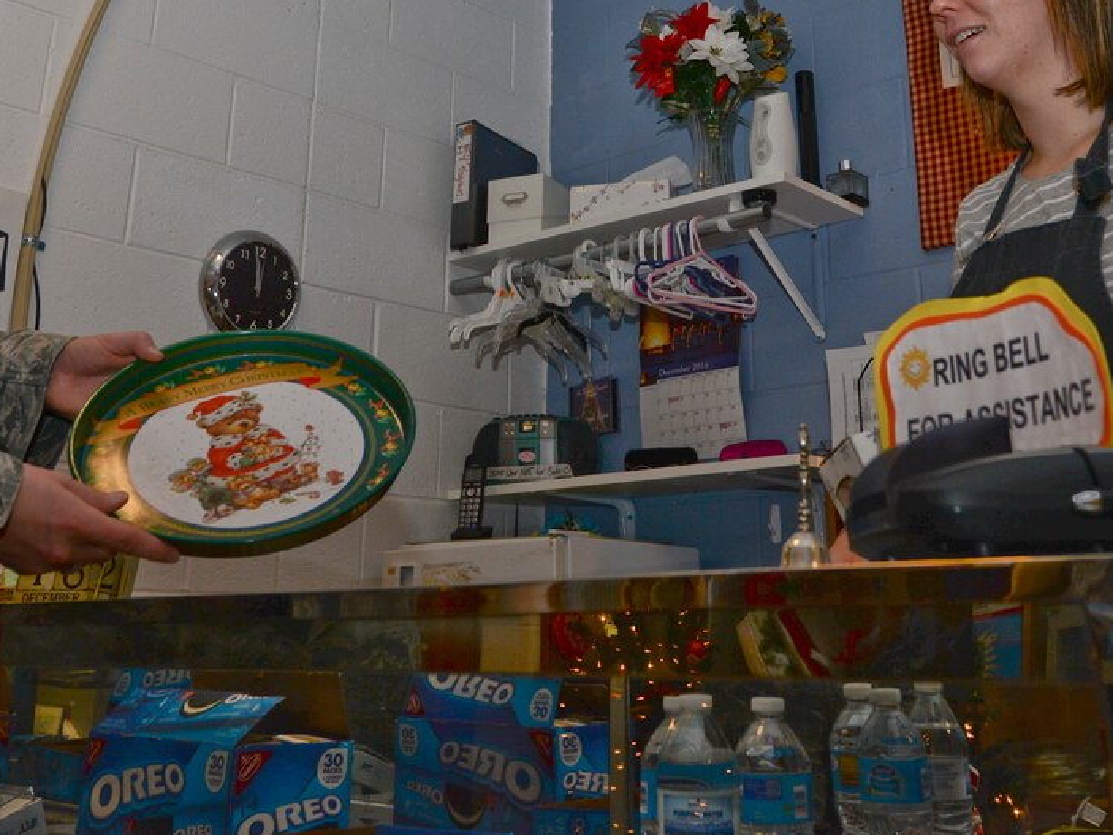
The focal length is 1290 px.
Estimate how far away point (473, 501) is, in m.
3.088
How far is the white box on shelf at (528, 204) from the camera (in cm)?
331.8
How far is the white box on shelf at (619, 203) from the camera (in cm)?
313.3
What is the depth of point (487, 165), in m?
3.398
